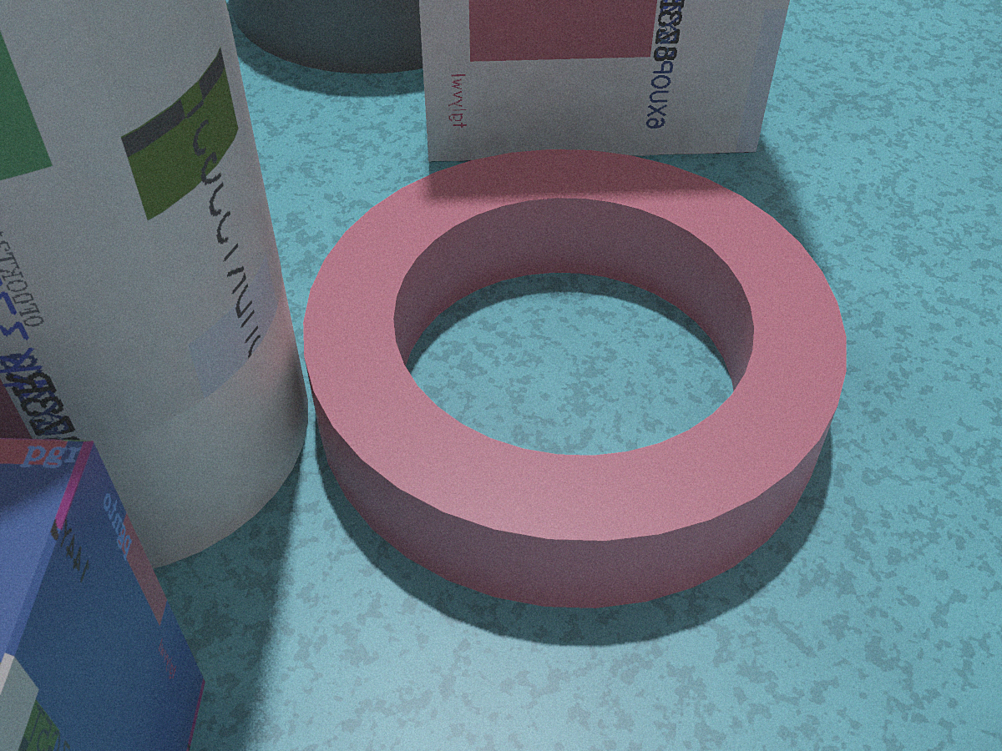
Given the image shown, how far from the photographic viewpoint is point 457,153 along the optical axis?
0.29 m

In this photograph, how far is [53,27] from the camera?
13.0cm

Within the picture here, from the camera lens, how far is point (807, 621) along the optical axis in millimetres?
204

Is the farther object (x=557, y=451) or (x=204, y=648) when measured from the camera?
(x=557, y=451)

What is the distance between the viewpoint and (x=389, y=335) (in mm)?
220

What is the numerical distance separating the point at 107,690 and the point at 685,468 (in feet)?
0.35

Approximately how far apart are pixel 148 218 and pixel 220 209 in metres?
0.02

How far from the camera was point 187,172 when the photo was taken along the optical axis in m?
0.16

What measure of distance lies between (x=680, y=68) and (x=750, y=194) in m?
0.04

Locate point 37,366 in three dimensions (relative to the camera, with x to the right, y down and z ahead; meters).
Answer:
(-0.072, -0.001, 0.164)

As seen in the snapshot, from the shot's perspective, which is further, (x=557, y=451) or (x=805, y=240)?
(x=805, y=240)

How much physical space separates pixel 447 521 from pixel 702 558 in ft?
0.16

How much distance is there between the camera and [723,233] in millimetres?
242

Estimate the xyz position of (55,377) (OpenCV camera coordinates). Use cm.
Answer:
(-7.0, 0.0, 16.7)

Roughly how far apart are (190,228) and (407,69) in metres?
0.18

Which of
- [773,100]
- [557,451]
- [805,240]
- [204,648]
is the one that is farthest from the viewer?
[773,100]

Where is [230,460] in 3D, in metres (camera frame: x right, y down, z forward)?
(-0.052, 0.016, 0.203)

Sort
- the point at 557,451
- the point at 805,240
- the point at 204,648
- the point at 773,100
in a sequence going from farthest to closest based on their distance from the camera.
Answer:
the point at 773,100
the point at 805,240
the point at 557,451
the point at 204,648

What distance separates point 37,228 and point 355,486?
0.280ft

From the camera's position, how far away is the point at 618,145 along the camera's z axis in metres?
0.30

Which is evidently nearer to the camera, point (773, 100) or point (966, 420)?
point (966, 420)

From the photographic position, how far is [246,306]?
18.8cm

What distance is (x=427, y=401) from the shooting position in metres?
0.21
